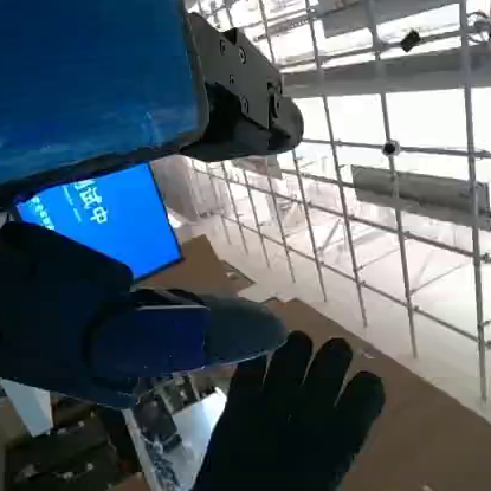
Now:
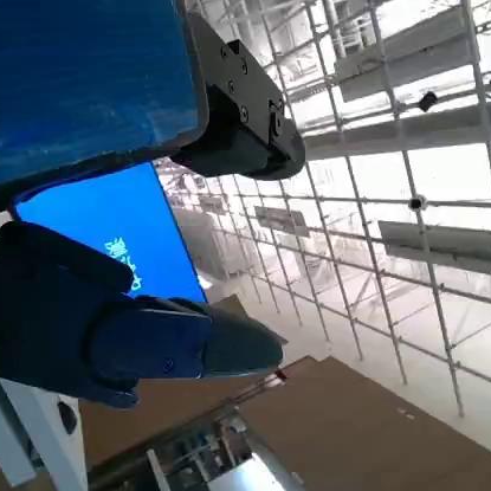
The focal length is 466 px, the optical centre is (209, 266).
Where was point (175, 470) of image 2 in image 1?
[141, 403]
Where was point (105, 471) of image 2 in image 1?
[71, 403]
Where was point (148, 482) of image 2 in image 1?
[114, 414]
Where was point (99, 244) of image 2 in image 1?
hidden
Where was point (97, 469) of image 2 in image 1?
[63, 401]
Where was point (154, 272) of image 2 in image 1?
[121, 206]
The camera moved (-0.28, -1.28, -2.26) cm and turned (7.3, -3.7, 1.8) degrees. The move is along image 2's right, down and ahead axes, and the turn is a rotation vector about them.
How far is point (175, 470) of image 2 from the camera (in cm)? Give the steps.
Same point in image 1: (141, 403)
Lens distortion: small
With the camera's turn undone = (141, 403) rotated by (-7.3, 3.7, -1.8) degrees = (174, 471)
Disparity in x = 174 - 175 = -1 px, too small to triangulate
Depth ≈ 335.6 cm
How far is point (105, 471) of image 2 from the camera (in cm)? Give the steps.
Same point in image 1: (71, 403)
Lens distortion: small
With the camera's turn undone = (71, 403) rotated by (-7.3, 3.7, -1.8) degrees = (103, 471)
Disparity in x = 103 - 105 = -2 px, too small to triangulate
Depth ≈ 321.9 cm
